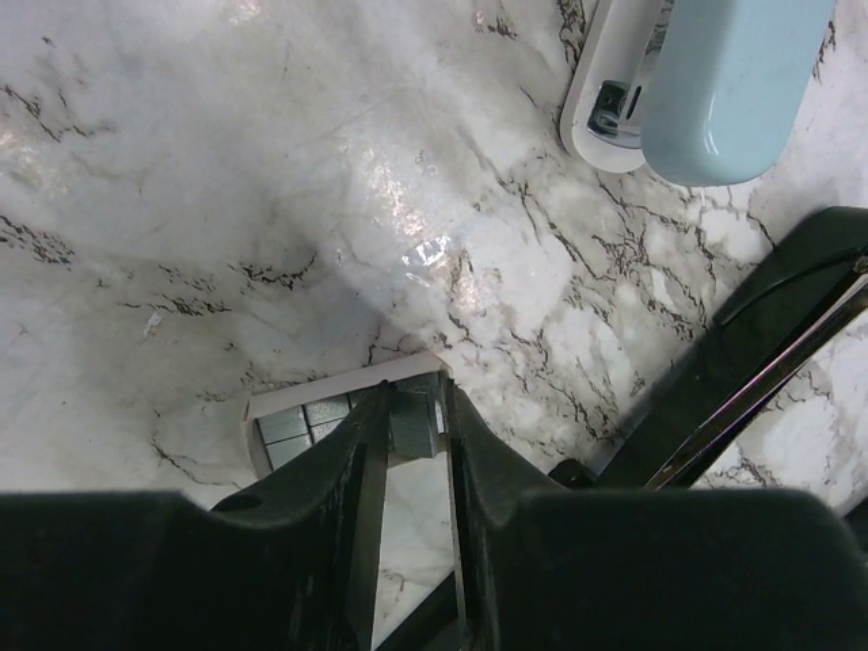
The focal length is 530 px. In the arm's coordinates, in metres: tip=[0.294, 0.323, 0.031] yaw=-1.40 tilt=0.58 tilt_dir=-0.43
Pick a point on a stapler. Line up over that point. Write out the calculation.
Stapler: pixel (688, 87)
Where the gripper would land: (414, 397)
Error right in the image ~ 0.048 m
Error up in the image ~ 0.079 m
Image right, in the arm's axes = (cos(yaw), sin(yaw)) = (cos(-1.40), sin(-1.40)) = (0.170, -0.985)
Image up, in the arm's axes = (-sin(yaw), cos(yaw)) = (0.985, 0.170)
Move = error right * image right + error up * image up = 0.048 * (0.170, -0.985) + 0.079 * (0.985, 0.170) = (0.086, -0.034) m
Goal = tip + move = (0.294, 0.323) + (0.086, -0.034) = (0.380, 0.289) m
Distance to move = sqrt(0.086**2 + (-0.034)**2) = 0.092 m
Lined up already (within 0.02 m)? 0.092 >= 0.02, so no
